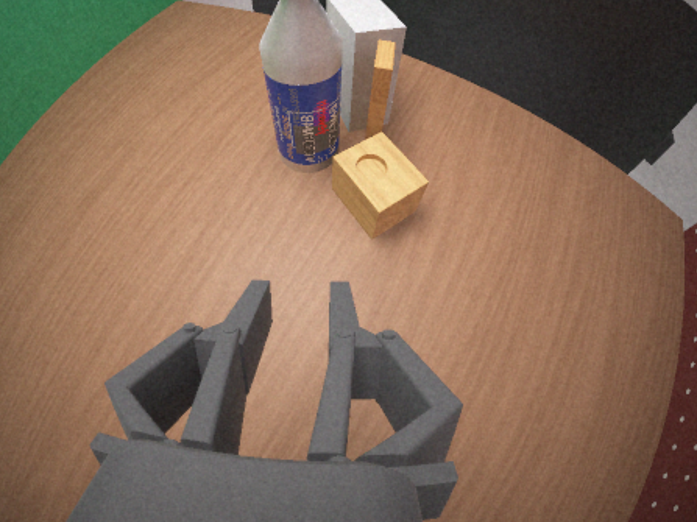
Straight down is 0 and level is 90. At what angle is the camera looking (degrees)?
20 degrees
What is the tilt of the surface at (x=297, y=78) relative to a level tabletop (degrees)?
90 degrees
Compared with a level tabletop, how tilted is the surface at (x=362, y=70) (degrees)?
90 degrees
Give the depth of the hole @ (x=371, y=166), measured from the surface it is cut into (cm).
0.7 cm
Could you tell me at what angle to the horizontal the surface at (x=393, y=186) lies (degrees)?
0 degrees
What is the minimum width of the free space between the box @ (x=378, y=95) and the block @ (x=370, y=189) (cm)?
0.7 cm
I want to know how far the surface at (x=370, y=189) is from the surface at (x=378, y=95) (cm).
8.6 cm
